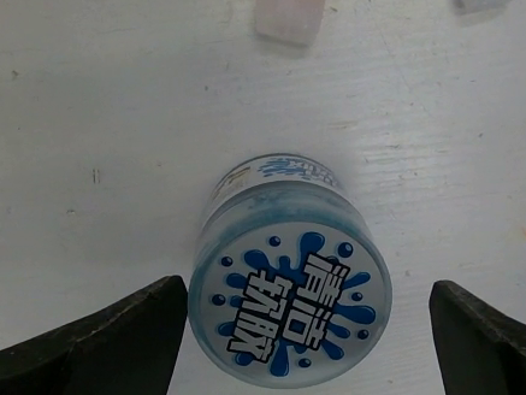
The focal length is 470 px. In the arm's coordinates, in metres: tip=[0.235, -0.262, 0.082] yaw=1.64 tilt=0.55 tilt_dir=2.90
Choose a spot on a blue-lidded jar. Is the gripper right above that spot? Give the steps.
Blue-lidded jar: pixel (290, 296)
Going straight down, the gripper lands at: (306, 289)
Gap right in the picture: about -0.005 m
Gap up in the picture: about 0.000 m
Picture right, in the arm's axes = (cos(yaw), sin(yaw)) = (cos(1.64), sin(1.64)) = (-0.069, 0.998)
Picture up, in the arm's axes = (-sin(yaw), cos(yaw)) = (-0.998, -0.069)
Move = gap right * picture right + gap up * picture up = -0.005 * (-0.069, 0.998) + 0.000 * (-0.998, -0.069) = (0.000, -0.005) m
New position = tip + move = (0.235, -0.262) + (0.000, -0.005) = (0.235, -0.267) m
Distance to move = sqrt(0.000^2 + (-0.005)^2) = 0.005 m
Lined up (within 0.02 m)? 0.005 < 0.02, so yes
